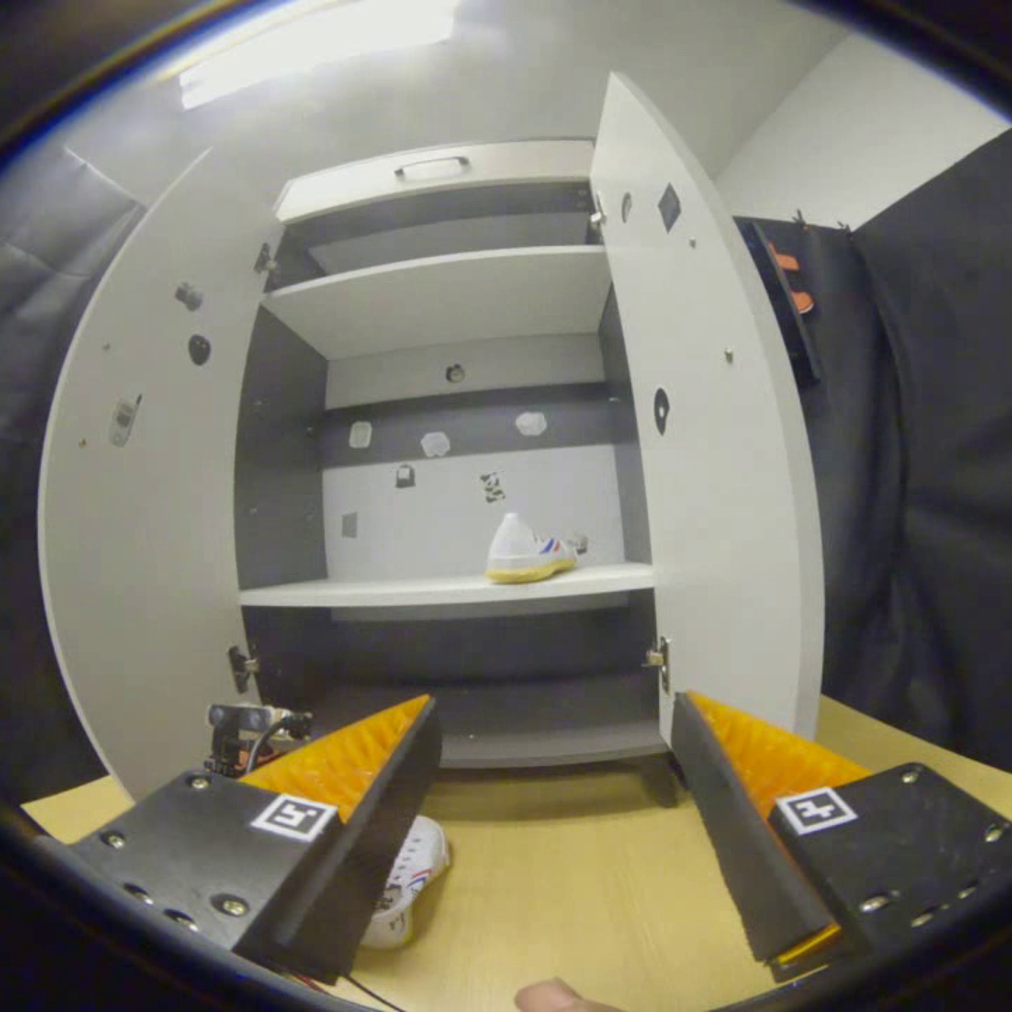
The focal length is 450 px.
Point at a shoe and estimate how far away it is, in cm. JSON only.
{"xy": [529, 560], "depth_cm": 43.7}
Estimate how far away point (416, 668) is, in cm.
65.2
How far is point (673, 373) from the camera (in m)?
0.319
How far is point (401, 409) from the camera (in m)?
0.755
